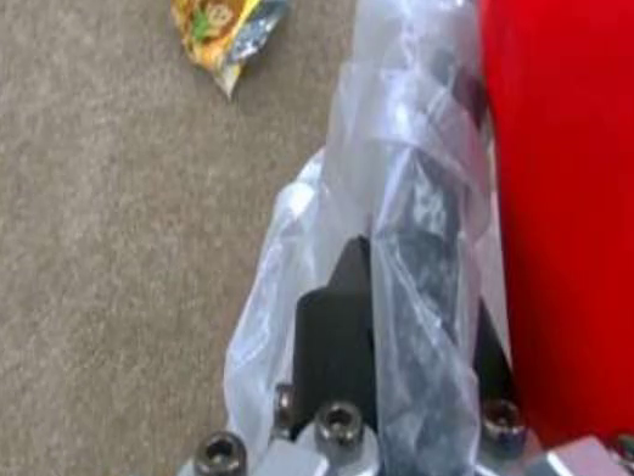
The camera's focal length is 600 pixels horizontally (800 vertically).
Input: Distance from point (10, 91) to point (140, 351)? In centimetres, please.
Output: About 16.3 centimeters
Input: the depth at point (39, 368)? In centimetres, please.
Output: About 33.9 centimeters
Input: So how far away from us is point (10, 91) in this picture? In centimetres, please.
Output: About 39.7 centimeters
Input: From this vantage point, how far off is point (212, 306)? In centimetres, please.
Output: About 36.5 centimeters
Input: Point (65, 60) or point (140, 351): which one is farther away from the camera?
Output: Point (65, 60)
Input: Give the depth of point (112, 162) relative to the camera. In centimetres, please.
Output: About 38.9 centimeters
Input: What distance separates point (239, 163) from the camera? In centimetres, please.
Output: About 40.2 centimeters
